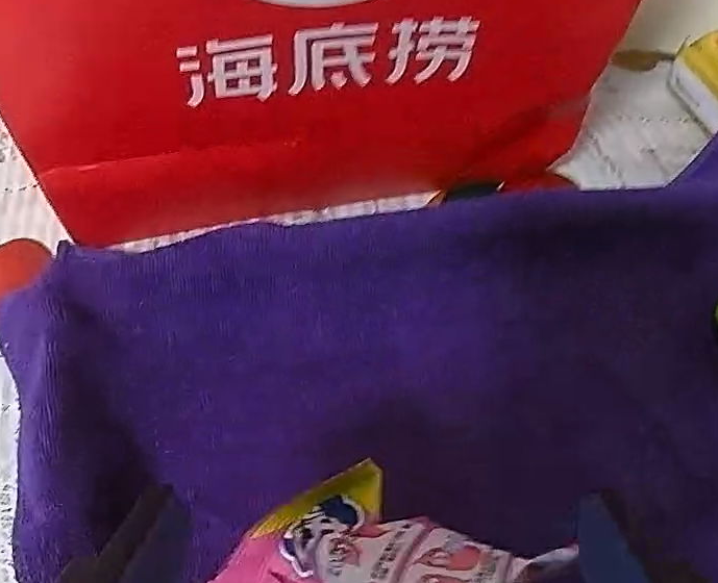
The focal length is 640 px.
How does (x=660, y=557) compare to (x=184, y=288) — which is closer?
(x=660, y=557)

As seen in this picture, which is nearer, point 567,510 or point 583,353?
point 567,510

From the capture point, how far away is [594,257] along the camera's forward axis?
0.24m

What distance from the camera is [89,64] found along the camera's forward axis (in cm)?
17.6

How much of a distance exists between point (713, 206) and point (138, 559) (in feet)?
0.83

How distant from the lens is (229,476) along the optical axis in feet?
0.66

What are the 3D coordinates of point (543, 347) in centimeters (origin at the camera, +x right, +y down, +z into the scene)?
(6.8, 2.0, 23.0)

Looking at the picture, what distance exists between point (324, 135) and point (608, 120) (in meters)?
0.18

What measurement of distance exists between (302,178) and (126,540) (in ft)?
0.58

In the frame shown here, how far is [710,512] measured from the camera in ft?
0.64

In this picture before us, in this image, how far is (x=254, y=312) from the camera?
221mm

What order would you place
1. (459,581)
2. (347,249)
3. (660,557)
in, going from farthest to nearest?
(347,249) → (459,581) → (660,557)

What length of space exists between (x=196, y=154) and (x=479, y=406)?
0.443ft

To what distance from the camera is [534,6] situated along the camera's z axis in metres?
0.19

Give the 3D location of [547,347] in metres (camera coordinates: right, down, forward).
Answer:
(0.070, 0.020, 0.230)

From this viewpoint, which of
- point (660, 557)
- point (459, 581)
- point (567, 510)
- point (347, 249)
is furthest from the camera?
point (347, 249)

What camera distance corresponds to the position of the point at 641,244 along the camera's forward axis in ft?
0.79

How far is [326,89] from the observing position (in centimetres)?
20.6

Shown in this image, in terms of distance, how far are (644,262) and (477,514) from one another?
124mm

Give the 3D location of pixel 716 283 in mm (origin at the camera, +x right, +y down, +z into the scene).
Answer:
(154, -5, 247)

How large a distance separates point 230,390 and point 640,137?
0.25 metres

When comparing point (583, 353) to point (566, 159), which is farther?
point (566, 159)

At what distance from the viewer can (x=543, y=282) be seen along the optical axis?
0.24 meters
